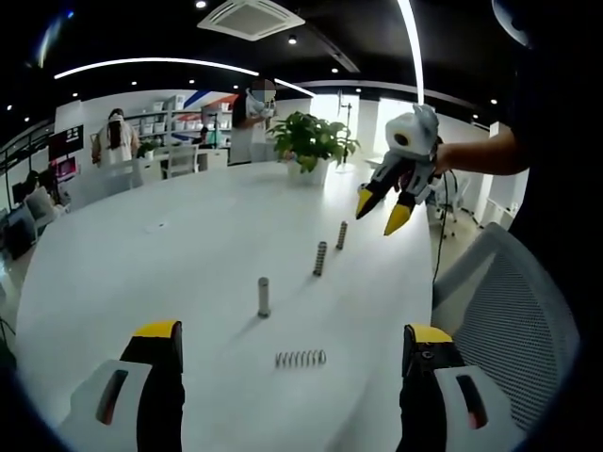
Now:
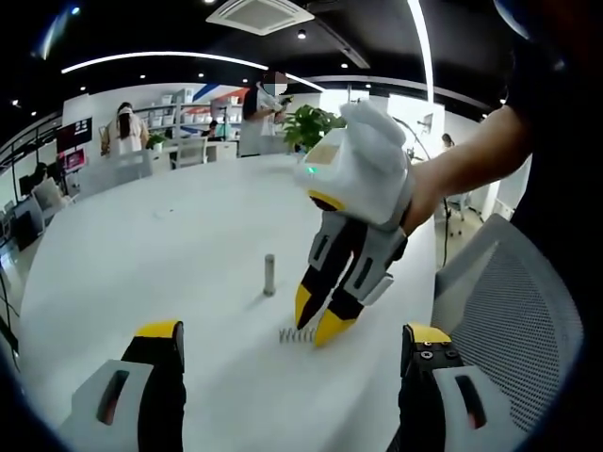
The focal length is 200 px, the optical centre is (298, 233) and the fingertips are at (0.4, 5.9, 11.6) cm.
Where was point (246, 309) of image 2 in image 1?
[242, 330]
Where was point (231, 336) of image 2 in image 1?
[228, 359]
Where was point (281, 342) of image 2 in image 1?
[277, 366]
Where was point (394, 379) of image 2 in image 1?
[394, 382]
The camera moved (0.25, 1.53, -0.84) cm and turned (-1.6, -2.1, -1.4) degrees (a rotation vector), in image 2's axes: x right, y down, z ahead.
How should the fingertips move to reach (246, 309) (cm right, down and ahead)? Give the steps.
Match in image 1: (242, 330)
Lens distortion: too large to triangulate
Depth by eye ≈ 22.1 cm
Right of the camera ≈ -6.2 cm
Down from the camera ≈ 9.0 cm
From the fingertips = (right, down, depth) - fingertips = (-6.2, 9.0, 22.1) - (0.4, 5.9, 11.6) = (-6.6, 3.1, 10.5) cm
Would closing now pinch that exact spot? no
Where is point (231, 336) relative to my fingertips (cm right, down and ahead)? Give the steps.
Match in image 1: (228, 359)
Lens distortion: too large to triangulate
Depth by eye ≈ 18.5 cm
Right of the camera ≈ -7.1 cm
Down from the camera ≈ 11.0 cm
From the fingertips = (right, down, depth) - fingertips = (-7.1, 11.0, 18.5) - (0.4, 5.9, 11.6) = (-7.5, 5.1, 6.9) cm
Would closing now pinch that exact spot? no
